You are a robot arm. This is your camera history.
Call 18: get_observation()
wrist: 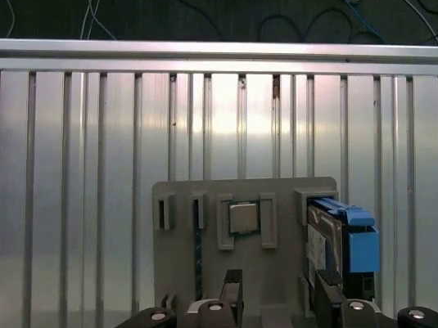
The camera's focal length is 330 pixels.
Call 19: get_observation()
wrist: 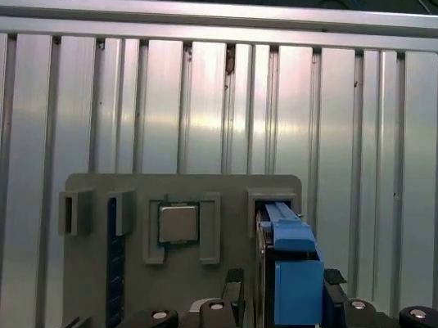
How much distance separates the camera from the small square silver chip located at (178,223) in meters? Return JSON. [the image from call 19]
{"answer_m": 0.275}

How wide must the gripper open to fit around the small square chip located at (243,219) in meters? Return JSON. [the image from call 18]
{"answer_m": 0.031}

